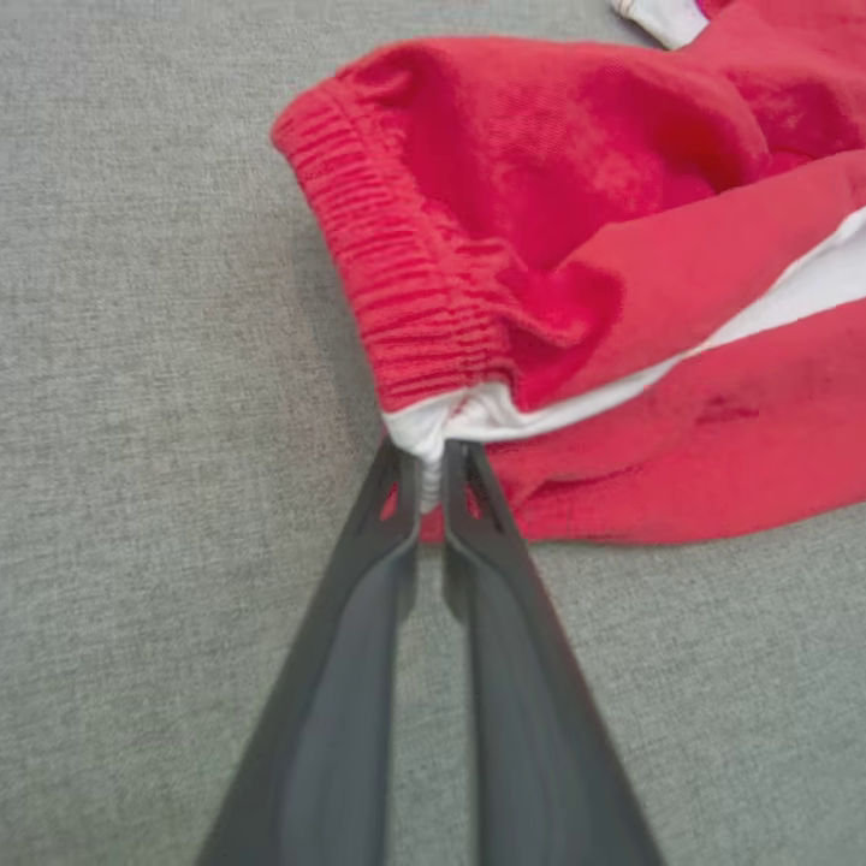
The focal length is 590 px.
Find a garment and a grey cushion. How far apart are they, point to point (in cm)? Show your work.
Garment: pixel (848, 292), depth ≈ 17.2 cm
Grey cushion: pixel (9, 401), depth ≈ 12.9 cm
Gap in the image plane ≈ 22.3 cm
Depth gap = 17.2 − 12.9 = 4.3 cm
Distance = √(gap in the image plane² + depth gap²) = √(22.3² + 4.3²) = 22.7 cm
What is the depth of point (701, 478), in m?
0.16
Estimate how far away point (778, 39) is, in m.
0.19
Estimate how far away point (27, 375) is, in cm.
13.2
